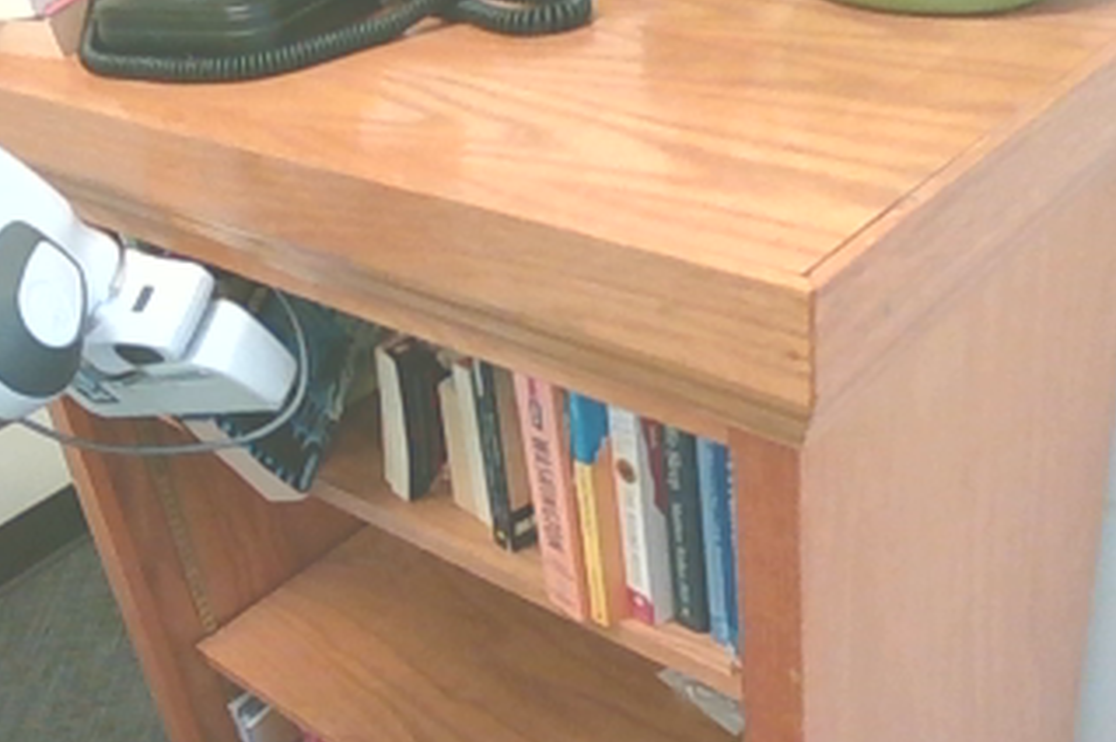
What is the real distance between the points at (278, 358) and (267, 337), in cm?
1.5
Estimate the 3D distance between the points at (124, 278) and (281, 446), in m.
0.19
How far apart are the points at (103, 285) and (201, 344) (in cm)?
7.0
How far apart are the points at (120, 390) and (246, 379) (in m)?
0.13
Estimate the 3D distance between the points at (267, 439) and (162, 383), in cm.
9.5
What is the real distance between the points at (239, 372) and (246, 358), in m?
0.01
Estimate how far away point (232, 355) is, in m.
0.86
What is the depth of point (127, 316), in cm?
85.7
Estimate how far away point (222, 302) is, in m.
0.87
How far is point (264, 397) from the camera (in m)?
0.88
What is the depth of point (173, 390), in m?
0.92
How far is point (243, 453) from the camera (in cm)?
101.0
